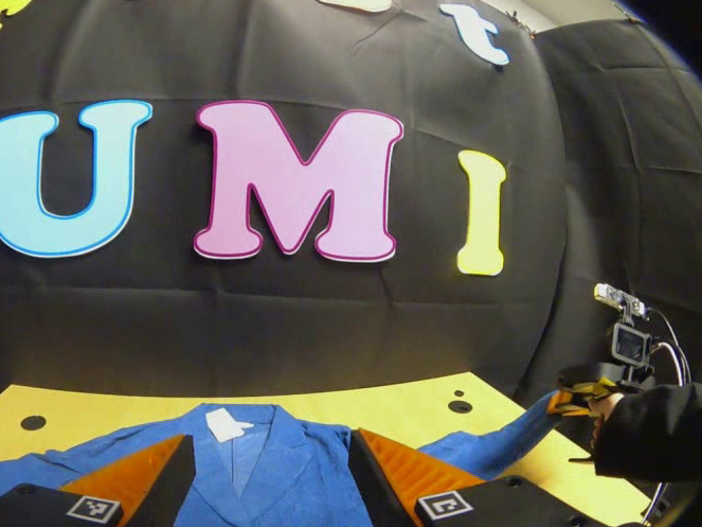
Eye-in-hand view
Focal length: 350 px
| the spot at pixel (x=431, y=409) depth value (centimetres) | 63 |
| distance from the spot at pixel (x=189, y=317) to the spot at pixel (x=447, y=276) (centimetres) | 53 |
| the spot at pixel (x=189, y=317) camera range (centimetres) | 55 |
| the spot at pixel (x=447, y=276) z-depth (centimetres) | 71 |
